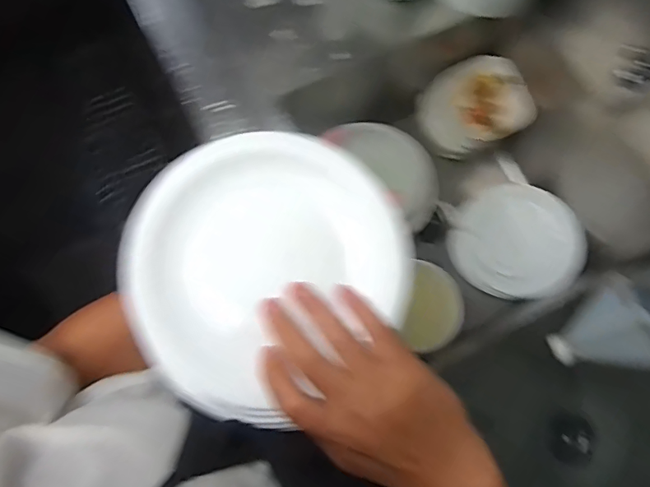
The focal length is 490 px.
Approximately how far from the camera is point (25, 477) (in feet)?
0.739

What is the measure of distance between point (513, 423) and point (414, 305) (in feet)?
0.955

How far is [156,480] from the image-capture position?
0.810 feet

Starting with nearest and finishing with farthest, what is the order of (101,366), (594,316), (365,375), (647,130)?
(365,375) < (101,366) < (594,316) < (647,130)

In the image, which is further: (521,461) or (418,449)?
(521,461)

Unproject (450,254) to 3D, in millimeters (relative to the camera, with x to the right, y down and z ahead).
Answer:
(265, 23, 1030)

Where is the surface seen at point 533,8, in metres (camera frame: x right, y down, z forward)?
(0.372, -0.419, 0.871)

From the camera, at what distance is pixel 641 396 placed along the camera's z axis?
2.658 ft

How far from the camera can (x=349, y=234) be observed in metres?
0.359

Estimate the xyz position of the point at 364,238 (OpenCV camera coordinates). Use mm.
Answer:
(28, -3, 355)

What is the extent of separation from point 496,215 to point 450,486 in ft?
2.484

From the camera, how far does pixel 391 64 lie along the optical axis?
91.1 centimetres

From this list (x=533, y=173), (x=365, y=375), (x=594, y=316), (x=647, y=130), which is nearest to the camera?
(x=365, y=375)

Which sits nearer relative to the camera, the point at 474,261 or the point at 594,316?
the point at 594,316

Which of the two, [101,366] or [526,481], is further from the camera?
[526,481]

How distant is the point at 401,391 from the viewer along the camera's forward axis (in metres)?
0.316

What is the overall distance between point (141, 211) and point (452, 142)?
799 mm

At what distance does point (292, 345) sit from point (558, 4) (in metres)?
0.860

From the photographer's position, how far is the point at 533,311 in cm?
94.6

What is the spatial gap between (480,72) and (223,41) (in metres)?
0.515

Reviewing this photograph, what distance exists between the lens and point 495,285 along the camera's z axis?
971 mm

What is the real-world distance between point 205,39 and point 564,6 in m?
0.631

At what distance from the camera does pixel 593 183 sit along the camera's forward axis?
98.8 cm
